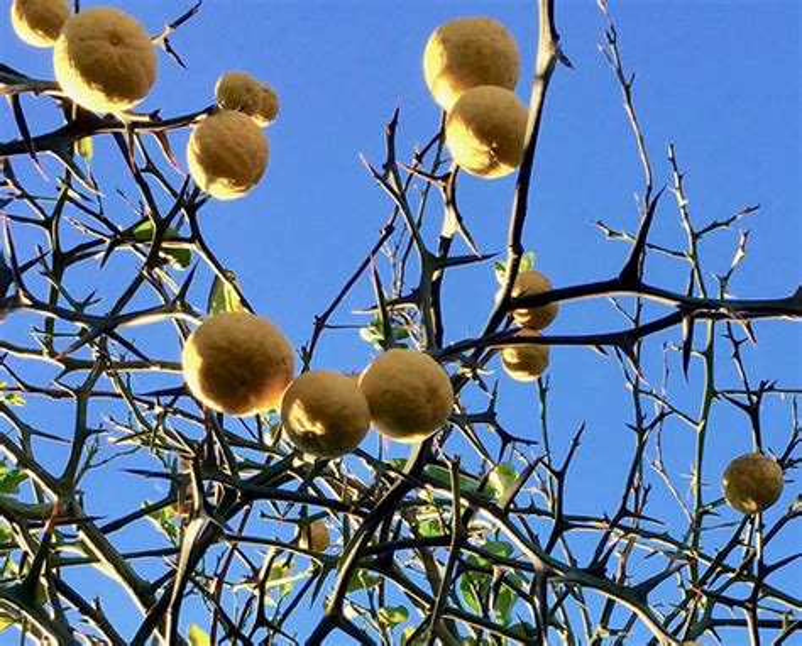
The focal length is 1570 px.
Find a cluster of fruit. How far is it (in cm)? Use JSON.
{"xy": [313, 396], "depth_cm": 61.4}
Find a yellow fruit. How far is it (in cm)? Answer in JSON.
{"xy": [237, 364], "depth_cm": 61.8}
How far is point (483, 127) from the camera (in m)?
0.655
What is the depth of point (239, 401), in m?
0.628
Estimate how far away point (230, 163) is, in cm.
68.1
